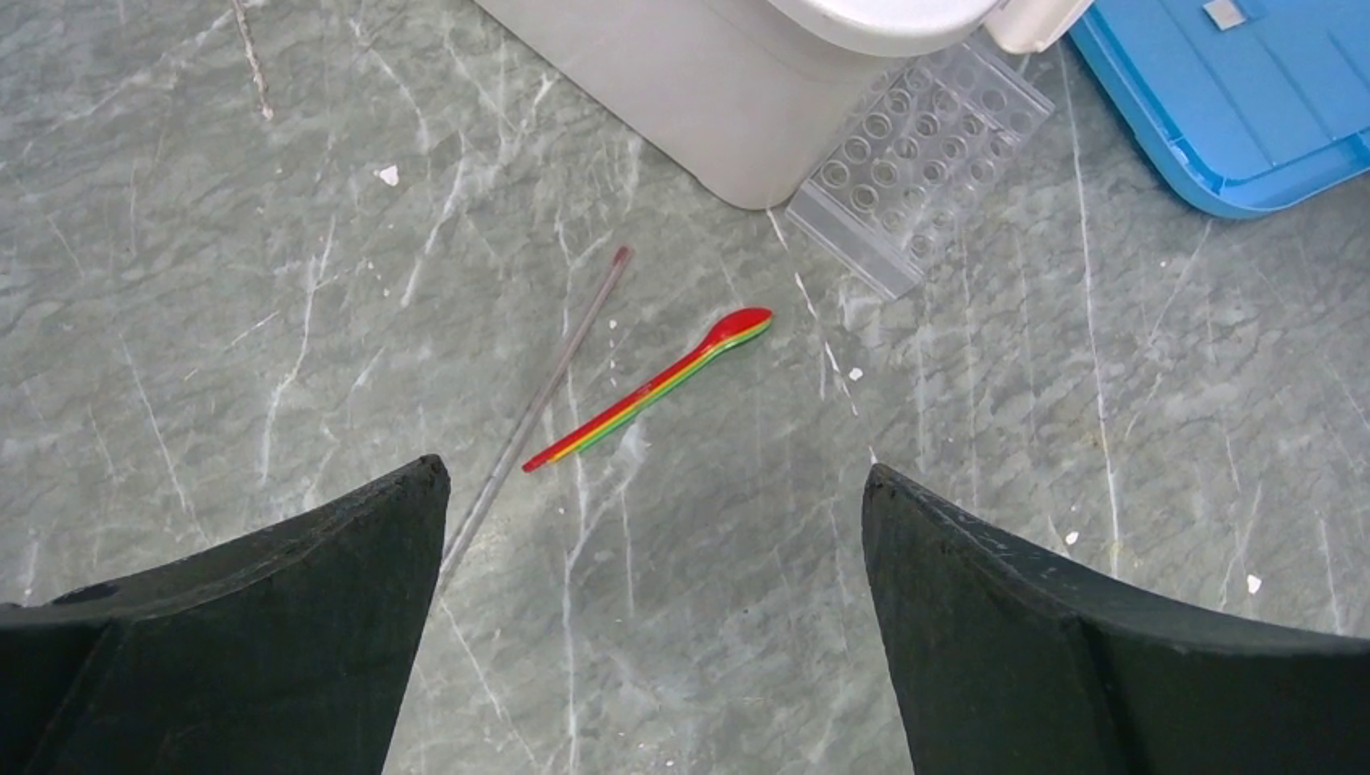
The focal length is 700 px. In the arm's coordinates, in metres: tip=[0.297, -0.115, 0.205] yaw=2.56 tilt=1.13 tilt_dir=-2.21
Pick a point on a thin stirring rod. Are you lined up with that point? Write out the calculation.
Thin stirring rod: pixel (469, 525)
Going straight down, the gripper lands at: (617, 520)
Offset right in the image ≈ -0.069 m
Offset up in the image ≈ -0.005 m
Image right, in the arm's axes = (cos(yaw), sin(yaw)) = (cos(2.56), sin(2.56)) = (-0.836, 0.549)
Image up, in the arm's axes = (-sin(yaw), cos(yaw)) = (-0.549, -0.836)
Move = offset right * image right + offset up * image up = -0.069 * (-0.836, 0.549) + (-0.005) * (-0.549, -0.836) = (0.060, -0.034) m
Goal = tip + move = (0.297, -0.115) + (0.060, -0.034) = (0.357, -0.149) m
Length of the move = sqrt(0.060^2 + (-0.034)^2) = 0.069 m
Lined up (within 0.02 m)? 0.069 >= 0.02, so no
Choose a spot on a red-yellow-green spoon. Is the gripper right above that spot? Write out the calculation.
Red-yellow-green spoon: pixel (743, 323)
Going straight down, the gripper lands at: (617, 520)
Offset right in the image ≈ 0.059 m
Offset up in the image ≈ 0.099 m
Image right, in the arm's axes = (cos(yaw), sin(yaw)) = (cos(2.56), sin(2.56)) = (-0.836, 0.549)
Image up, in the arm's axes = (-sin(yaw), cos(yaw)) = (-0.549, -0.836)
Move = offset right * image right + offset up * image up = 0.059 * (-0.836, 0.549) + 0.099 * (-0.549, -0.836) = (-0.104, -0.050) m
Goal = tip + move = (0.297, -0.115) + (-0.104, -0.050) = (0.193, -0.165) m
Length of the move = sqrt((-0.104)^2 + (-0.050)^2) = 0.115 m
Lined up (within 0.02 m)? 0.115 >= 0.02, so no
